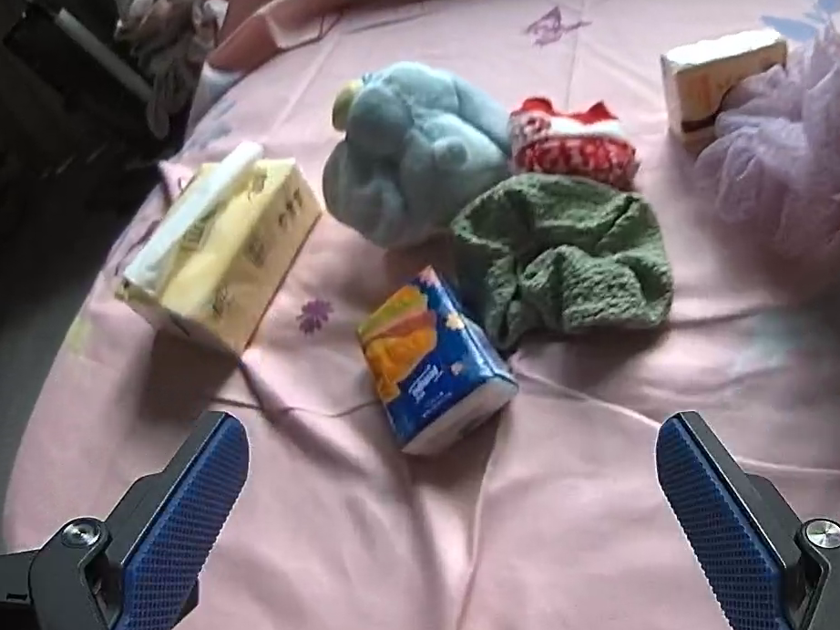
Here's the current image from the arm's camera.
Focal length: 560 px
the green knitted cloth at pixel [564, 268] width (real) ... 10 cm
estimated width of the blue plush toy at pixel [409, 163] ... 10 cm
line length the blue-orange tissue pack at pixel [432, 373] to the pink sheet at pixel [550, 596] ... 10 cm
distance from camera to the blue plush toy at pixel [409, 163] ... 28 cm
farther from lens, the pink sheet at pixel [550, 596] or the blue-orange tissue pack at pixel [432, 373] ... the blue-orange tissue pack
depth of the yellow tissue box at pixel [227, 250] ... 30 cm
